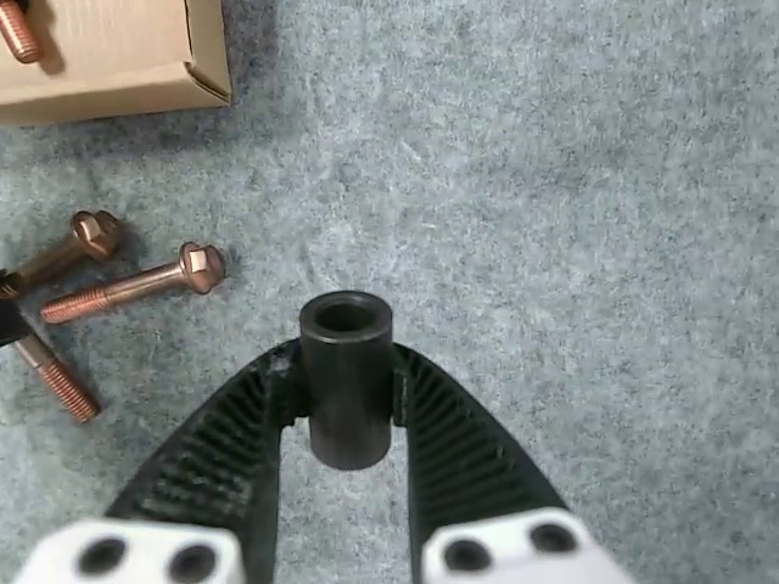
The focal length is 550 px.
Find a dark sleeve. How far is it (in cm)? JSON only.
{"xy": [346, 365], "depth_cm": 11.6}
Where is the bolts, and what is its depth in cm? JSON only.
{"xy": [136, 281], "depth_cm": 20.7}
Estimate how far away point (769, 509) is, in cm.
22.3
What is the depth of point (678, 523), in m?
0.223
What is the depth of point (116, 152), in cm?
20.9
